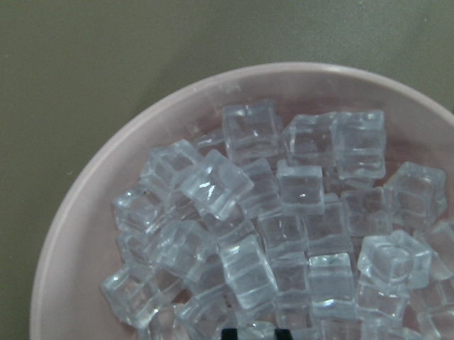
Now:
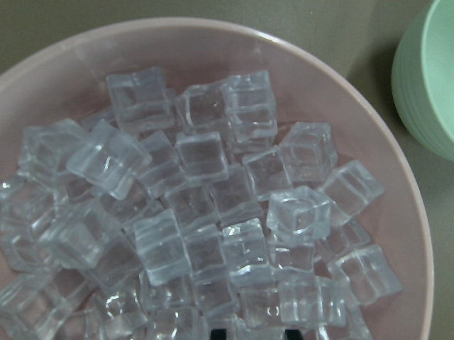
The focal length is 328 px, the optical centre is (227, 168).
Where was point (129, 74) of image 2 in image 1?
[243, 105]
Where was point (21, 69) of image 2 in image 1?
[158, 107]
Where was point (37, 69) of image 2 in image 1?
[169, 106]
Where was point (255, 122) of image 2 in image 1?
[360, 162]
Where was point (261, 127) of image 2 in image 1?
[366, 167]
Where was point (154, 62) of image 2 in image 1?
[268, 96]
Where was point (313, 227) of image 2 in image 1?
[410, 276]
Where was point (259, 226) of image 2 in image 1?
[348, 263]
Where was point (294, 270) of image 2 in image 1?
[381, 314]
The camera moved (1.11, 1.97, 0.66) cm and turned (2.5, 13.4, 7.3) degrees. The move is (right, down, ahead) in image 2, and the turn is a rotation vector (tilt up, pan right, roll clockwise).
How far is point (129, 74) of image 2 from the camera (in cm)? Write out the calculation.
In image 1: (243, 105)
Lens distortion: small
Without the rotation = (243, 105) rotated by (-2.5, -13.4, -7.3) degrees = (159, 122)
Parallax in y = 122 - 74 = 48 px
Pixels from centre = 122 - 168 = -46 px
Depth = (focal length * move down - pixels from centre * move ahead) / parallax = (328 * 1.97 - (-46) * 0.66) / 48 = (646.16 - (-30.36)) / 48 = 676.52 / 48 = 14.1 cm
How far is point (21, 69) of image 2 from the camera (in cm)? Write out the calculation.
In image 1: (158, 107)
Lens distortion: small
Without the rotation = (158, 107) rotated by (-2.5, -13.4, -7.3) degrees = (66, 132)
Parallax in y = 132 - 69 = 63 px
Pixels from centre = 132 - 168 = -36 px
Depth = (focal length * move down - pixels from centre * move ahead) / parallax = (328 * 1.97 - (-36) * 0.66) / 63 = (646.16 - (-23.76)) / 63 = 669.92 / 63 = 10.6 cm
